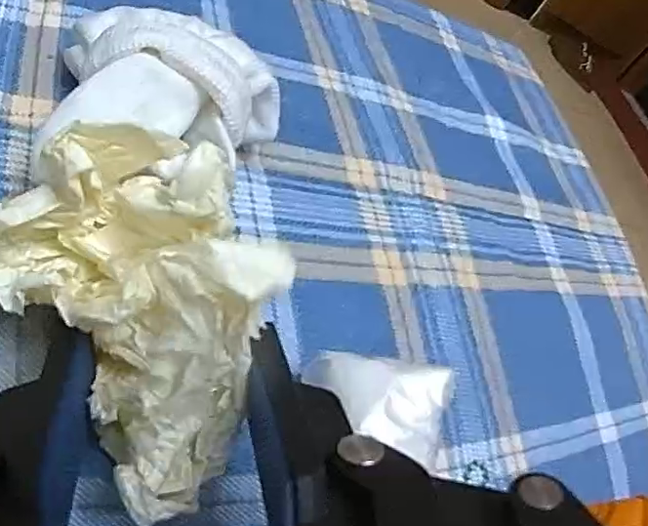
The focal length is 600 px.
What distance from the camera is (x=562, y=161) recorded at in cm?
32.2

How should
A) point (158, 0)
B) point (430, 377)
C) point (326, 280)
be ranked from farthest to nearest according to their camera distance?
1. point (158, 0)
2. point (326, 280)
3. point (430, 377)

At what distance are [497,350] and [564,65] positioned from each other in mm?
2338

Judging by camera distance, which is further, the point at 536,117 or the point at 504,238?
the point at 536,117

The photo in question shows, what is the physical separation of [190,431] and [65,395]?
28 millimetres

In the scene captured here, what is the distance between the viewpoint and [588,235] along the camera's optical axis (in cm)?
29.4

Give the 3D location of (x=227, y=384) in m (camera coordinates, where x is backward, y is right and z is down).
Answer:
(-0.112, -0.018, 0.023)

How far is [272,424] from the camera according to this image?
0.310 feet

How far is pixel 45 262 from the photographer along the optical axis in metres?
0.11

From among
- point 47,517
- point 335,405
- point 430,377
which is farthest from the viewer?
point 430,377

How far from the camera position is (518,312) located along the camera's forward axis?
0.23 m

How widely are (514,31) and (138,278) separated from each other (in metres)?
2.31

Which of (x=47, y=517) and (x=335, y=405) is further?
(x=335, y=405)

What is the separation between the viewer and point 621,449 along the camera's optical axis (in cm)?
22.5

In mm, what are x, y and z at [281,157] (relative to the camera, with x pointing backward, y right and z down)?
(-195, -14, -34)

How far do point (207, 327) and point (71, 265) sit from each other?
29 millimetres

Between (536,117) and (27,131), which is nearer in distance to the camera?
(27,131)

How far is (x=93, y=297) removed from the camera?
106 millimetres

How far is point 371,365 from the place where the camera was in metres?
0.14

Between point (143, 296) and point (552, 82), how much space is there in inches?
87.66

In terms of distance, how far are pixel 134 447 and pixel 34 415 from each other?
0.095 feet

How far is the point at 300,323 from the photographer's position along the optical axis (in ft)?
0.54

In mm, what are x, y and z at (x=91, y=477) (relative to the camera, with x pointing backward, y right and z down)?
(-115, -47, 47)
